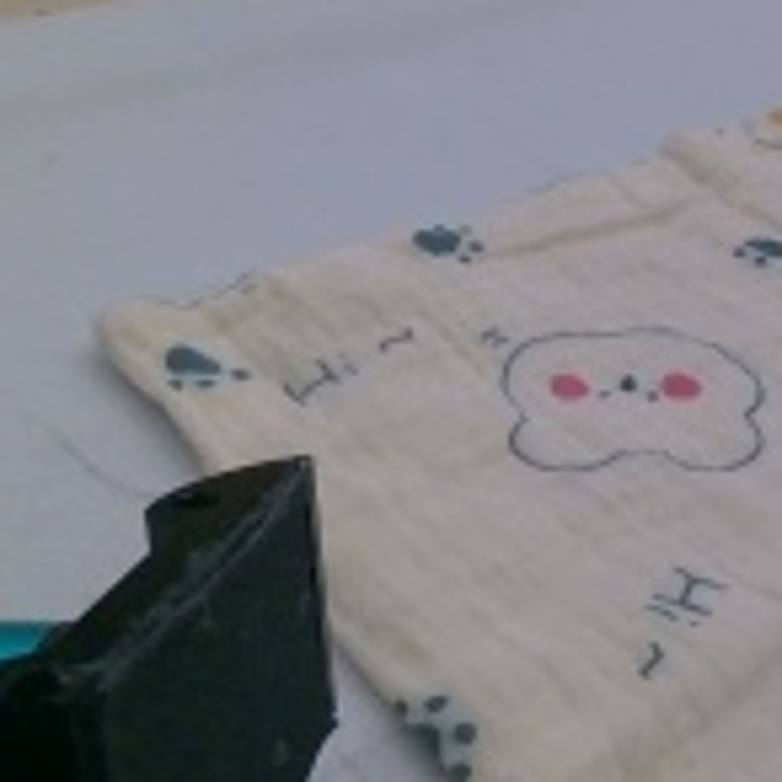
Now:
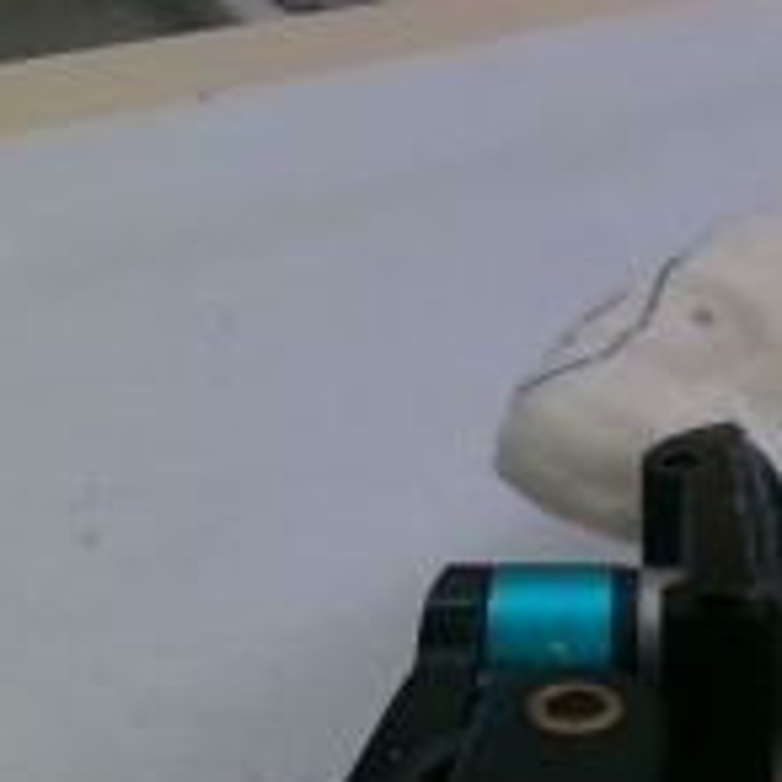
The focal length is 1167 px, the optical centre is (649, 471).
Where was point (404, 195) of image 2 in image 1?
[214, 73]
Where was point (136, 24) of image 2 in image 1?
hidden
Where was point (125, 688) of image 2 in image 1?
out of view
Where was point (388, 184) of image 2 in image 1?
[201, 66]
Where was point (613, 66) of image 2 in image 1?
out of view
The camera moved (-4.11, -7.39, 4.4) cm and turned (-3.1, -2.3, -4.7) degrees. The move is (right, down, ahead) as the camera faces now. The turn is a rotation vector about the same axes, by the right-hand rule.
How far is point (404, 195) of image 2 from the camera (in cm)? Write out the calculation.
Match in image 1: (214, 73)
Lens distortion: small
Corrected for the turn = (214, 73) rotated by (3.1, 2.3, 4.7) degrees = (295, -26)
Disparity in y = -26 − 195 = -221 px
Pixels from centre = -26 − 471 = -497 px
Depth = (focal length × move down − pixels from centre × move ahead) ÷ disparity = (1167 × (-7.39) − (-497) × 4.4) ÷ (-221) = (-8624.13 − (-2186.8)) ÷ (-221) = -6437.33 ÷ (-221) = 29.1 cm
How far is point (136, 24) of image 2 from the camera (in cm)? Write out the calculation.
Match in image 1: hidden, so can't triangulate
Depth ≈ 162.5 cm
